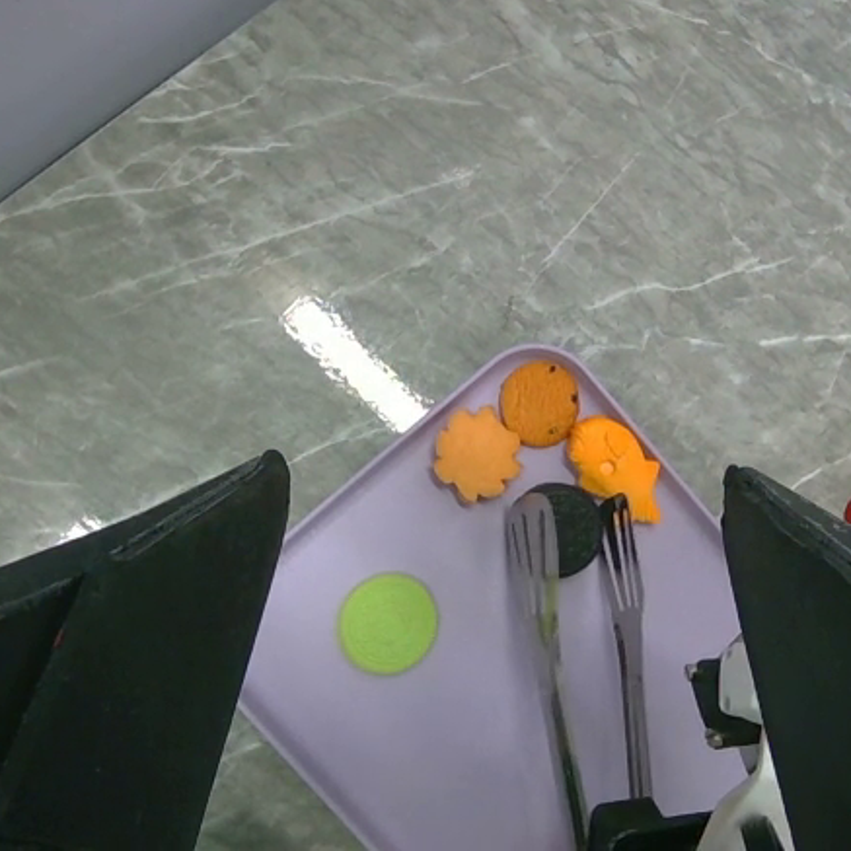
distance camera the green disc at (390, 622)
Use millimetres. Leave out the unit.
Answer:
346
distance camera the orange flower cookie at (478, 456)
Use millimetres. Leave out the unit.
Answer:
364
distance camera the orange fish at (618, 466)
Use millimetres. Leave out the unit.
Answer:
376
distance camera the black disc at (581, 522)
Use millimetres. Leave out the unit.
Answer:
369
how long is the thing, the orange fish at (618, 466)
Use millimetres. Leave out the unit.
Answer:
52
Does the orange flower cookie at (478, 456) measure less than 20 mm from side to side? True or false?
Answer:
False.
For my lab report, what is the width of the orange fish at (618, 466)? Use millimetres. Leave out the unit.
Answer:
34
